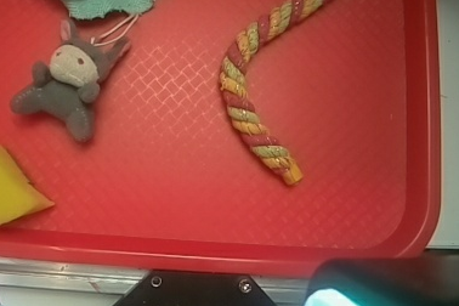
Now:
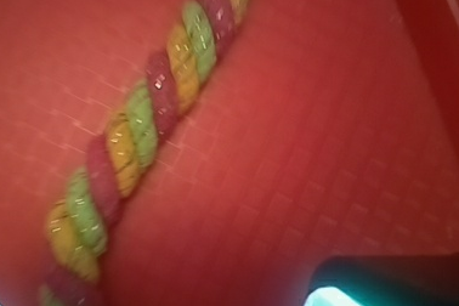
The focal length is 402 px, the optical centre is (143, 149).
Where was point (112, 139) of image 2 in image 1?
[272, 15]
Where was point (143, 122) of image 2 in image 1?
[286, 14]
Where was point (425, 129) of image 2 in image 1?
[397, 69]
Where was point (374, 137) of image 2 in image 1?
[373, 63]
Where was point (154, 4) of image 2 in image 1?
out of view
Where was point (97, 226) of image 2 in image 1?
[257, 43]
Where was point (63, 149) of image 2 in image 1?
[245, 17]
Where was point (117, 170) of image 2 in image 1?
[270, 27]
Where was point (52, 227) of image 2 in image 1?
[239, 36]
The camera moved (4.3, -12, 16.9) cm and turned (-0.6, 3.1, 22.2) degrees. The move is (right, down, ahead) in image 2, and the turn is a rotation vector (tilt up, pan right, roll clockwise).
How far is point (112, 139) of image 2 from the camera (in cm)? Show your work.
Match in image 1: (272, 15)
Lens distortion: small
With the camera's turn undone = (272, 15) rotated by (0.6, -3.1, -22.2) degrees = (189, -22)
Shift in y = -22 - 139 = -161 px
Pixels from centre = -22 - 149 = -171 px
Depth = (focal length · move down - pixels from centre · move ahead) / shift = (402 · (-12) - (-171) · 16.9) / (-161) = (-4824 - (-2889.9)) / (-161) = -1934.1 / (-161) = 12.0 cm
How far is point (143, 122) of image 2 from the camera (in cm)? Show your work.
Match in image 1: (286, 14)
Lens distortion: small
With the camera's turn undone = (286, 14) rotated by (0.6, -3.1, -22.2) degrees = (202, -28)
Shift in y = -28 - 122 = -150 px
Pixels from centre = -28 - 149 = -177 px
Depth = (focal length · move down - pixels from centre · move ahead) / shift = (402 · (-12) - (-177) · 16.9) / (-150) = (-4824 - (-2991.3)) / (-150) = -1832.7 / (-150) = 12.2 cm
